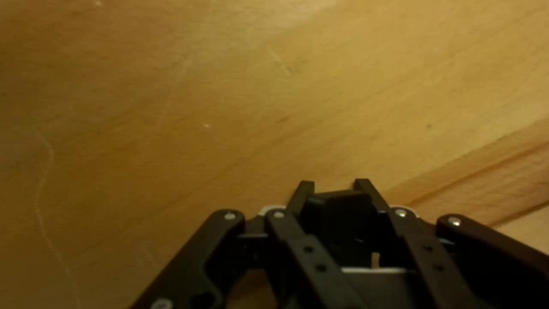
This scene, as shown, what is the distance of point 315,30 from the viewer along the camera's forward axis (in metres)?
0.151

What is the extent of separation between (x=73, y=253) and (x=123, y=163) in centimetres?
5.9

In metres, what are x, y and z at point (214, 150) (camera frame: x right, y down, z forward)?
(-0.032, -0.003, 0.162)

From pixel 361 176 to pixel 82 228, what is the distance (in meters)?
0.151

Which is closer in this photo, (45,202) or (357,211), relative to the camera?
(357,211)

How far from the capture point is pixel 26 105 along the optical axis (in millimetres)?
152

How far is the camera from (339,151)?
0.543ft

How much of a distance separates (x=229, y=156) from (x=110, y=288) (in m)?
0.102

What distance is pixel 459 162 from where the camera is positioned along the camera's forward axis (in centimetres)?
17.0

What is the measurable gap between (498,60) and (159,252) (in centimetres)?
20.3

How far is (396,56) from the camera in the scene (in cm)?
15.6

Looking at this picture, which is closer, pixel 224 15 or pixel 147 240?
pixel 224 15

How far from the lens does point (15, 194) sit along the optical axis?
16.2cm

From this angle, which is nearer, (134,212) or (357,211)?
(357,211)

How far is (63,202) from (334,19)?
166 millimetres

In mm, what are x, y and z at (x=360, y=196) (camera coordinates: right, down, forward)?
(37, 18, 138)

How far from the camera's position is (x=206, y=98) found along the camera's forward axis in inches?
6.15

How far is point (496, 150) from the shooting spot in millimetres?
170

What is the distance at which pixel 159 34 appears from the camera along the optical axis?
0.148 m

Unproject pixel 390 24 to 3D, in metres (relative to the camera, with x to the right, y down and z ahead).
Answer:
(0.055, -0.064, 0.153)

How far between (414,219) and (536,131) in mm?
103
